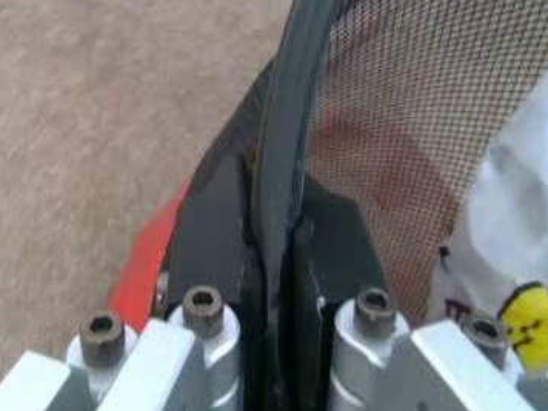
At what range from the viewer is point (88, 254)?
368mm

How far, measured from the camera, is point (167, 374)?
0.237ft

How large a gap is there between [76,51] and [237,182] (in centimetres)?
31.6

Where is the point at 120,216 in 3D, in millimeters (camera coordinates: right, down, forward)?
(-121, 6, 383)

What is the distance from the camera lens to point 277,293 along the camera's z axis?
0.350 ft

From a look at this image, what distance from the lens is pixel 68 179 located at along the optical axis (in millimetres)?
370

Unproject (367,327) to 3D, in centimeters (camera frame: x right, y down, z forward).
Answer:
(1.6, 1.6, 8.9)

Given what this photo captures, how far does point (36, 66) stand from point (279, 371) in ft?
1.13

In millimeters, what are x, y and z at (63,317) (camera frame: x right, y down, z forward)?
(-155, 62, 354)

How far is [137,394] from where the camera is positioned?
0.07 meters

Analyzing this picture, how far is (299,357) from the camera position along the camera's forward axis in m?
0.10

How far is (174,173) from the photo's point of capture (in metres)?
0.41

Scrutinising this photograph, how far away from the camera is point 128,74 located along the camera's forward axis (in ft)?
1.32

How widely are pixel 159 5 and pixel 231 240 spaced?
1.163 ft

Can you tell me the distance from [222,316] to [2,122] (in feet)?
1.10

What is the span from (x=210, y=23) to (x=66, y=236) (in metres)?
0.19

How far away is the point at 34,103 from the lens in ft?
1.20
